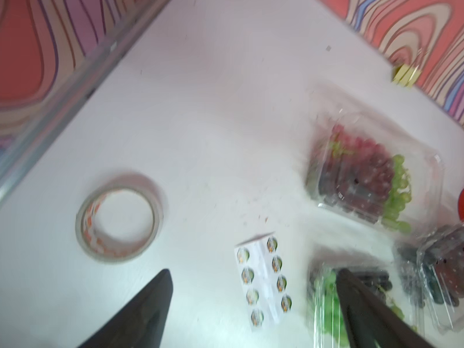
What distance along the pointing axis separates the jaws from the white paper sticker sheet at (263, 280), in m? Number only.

0.134

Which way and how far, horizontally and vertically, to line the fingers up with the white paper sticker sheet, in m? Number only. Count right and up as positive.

(+0.015, -0.189)

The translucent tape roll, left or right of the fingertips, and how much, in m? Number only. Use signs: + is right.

-0.209

